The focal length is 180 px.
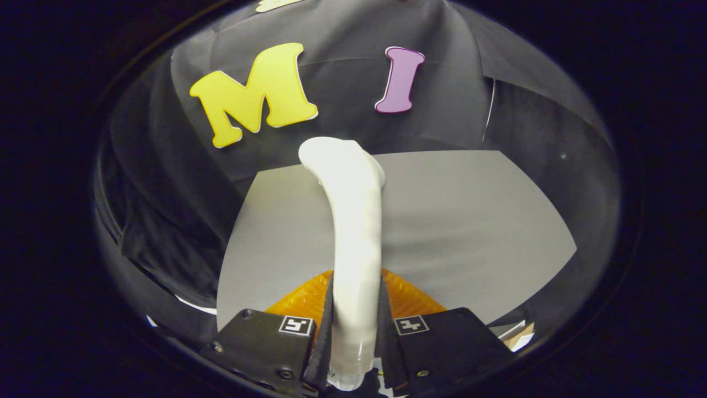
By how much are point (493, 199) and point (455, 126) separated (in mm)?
528

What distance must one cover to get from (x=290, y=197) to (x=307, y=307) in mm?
168

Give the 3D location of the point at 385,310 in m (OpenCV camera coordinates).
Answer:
(0.015, 0.071, 0.082)

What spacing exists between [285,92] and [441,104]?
0.512 meters

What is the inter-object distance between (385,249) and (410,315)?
0.273 ft

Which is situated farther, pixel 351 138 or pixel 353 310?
pixel 351 138

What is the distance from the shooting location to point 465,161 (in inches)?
9.68

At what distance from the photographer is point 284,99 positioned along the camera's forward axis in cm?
38.5

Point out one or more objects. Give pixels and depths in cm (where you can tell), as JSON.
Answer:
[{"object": "garment steamer", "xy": [353, 232]}, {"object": "flat grey sheet", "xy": [469, 221], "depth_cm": 16.2}]

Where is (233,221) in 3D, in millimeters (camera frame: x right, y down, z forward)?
(-175, 33, 203)

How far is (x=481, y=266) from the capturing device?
12.4cm

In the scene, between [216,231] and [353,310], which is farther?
[216,231]

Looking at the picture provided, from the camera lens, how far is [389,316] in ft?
0.245

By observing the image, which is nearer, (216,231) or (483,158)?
(216,231)

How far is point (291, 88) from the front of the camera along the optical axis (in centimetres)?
36.4

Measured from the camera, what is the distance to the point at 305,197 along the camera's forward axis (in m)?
0.217

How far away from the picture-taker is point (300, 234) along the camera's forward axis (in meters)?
0.176

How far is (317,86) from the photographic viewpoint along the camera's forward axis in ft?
1.323
